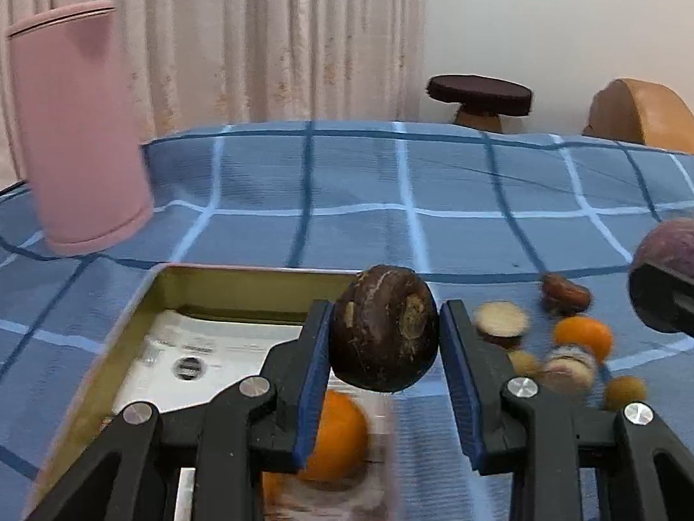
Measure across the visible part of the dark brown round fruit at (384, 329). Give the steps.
True span ≈ 3.7 cm
Endpoints: (378, 392), (391, 265)
Span in pixels = √((391 − 378)² + (392 − 265)²) = 128 px
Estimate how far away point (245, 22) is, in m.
1.199
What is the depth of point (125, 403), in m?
0.165
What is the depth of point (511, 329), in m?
0.220
